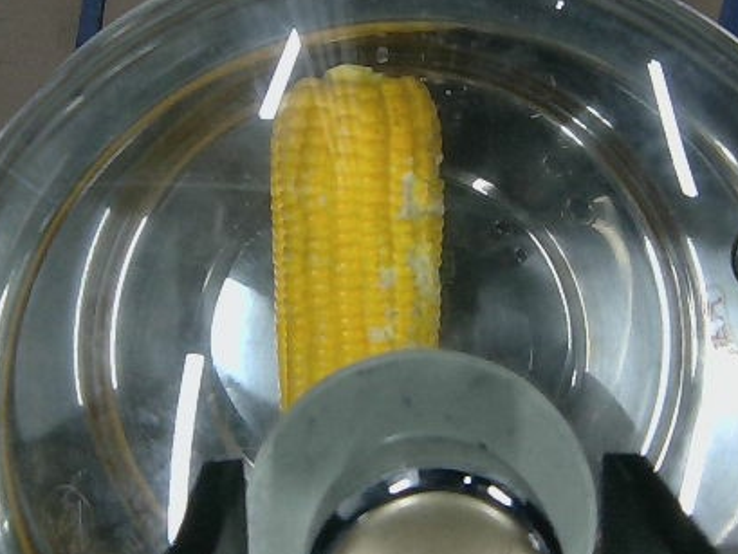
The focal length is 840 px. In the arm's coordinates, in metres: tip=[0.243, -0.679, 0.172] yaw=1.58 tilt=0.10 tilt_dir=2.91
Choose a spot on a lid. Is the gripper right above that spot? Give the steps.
Lid: pixel (670, 253)
Spot straight below the gripper: (420, 493)
Offset right in the picture: about 0.084 m
Offset up in the picture: about 0.035 m
Picture right, in the arm's axes = (cos(yaw), sin(yaw)) = (cos(1.58), sin(1.58)) = (-0.009, 1.000)
Picture up, in the arm's axes = (-sin(yaw), cos(yaw)) = (-1.000, -0.009)
Move = offset right * picture right + offset up * picture up = 0.084 * (-0.009, 1.000) + 0.035 * (-1.000, -0.009) = (-0.036, 0.084) m
New position = tip + move = (0.243, -0.679) + (-0.036, 0.084) = (0.207, -0.595) m
Distance to move = sqrt((-0.036)^2 + 0.084^2) = 0.091 m
Lined up (within 0.02 m)? 0.091 >= 0.02, so no
